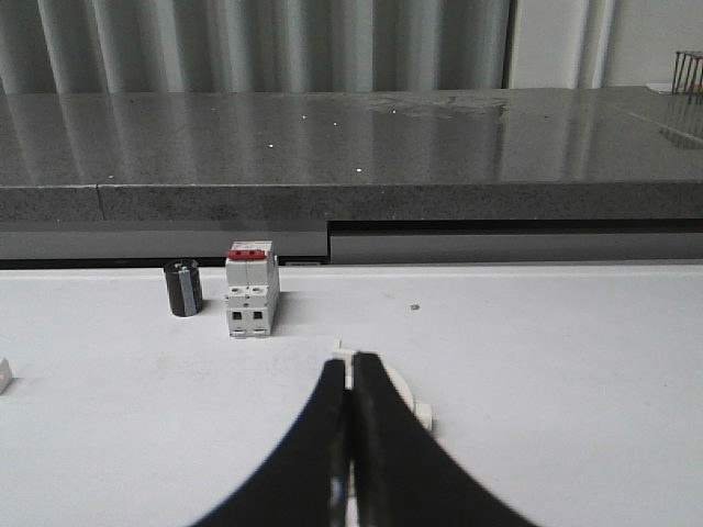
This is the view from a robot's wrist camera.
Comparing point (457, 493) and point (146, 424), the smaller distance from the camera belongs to point (457, 493).
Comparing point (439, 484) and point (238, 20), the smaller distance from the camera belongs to point (439, 484).
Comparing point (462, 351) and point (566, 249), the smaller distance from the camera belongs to point (462, 351).
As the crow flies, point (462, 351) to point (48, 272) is 44.3 cm.
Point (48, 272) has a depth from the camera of 58.6 cm.
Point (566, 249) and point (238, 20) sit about 76.1 cm from each other.
